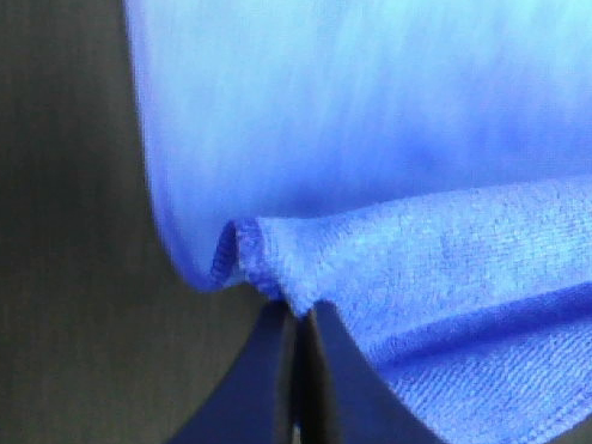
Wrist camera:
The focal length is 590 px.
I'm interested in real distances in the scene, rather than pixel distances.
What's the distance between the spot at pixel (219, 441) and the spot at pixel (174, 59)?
15.1 centimetres
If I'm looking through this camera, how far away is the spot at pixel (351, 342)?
10.0 centimetres
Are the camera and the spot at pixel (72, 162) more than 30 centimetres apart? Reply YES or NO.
NO
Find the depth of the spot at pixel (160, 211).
20.4 centimetres
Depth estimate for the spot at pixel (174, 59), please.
19.6 centimetres
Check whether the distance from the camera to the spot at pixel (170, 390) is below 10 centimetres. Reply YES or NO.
NO
